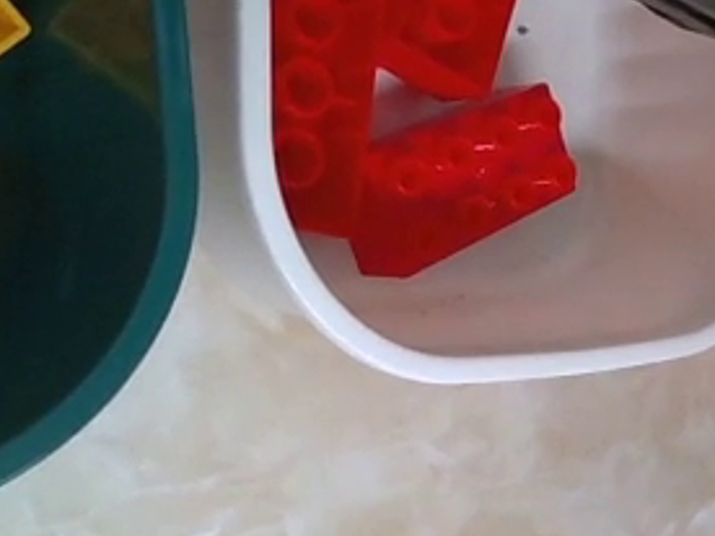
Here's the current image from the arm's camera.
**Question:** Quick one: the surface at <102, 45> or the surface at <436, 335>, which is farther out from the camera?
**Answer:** surface at <436, 335>

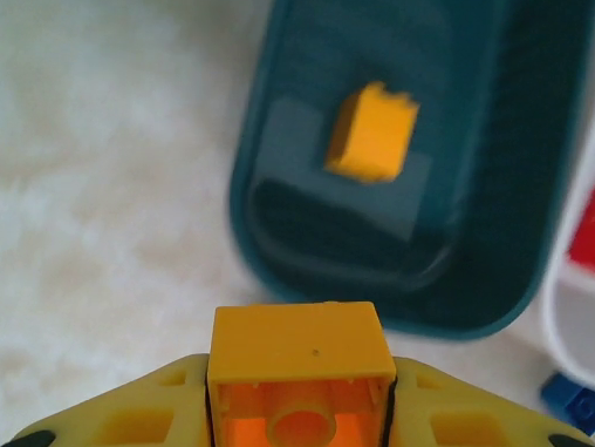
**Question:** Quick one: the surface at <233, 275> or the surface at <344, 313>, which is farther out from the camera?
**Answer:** surface at <233, 275>

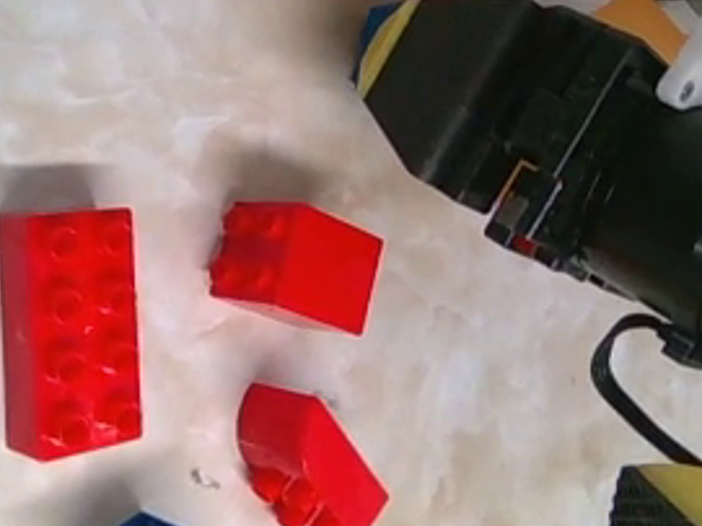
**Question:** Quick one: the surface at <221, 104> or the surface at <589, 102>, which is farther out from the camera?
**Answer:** surface at <221, 104>

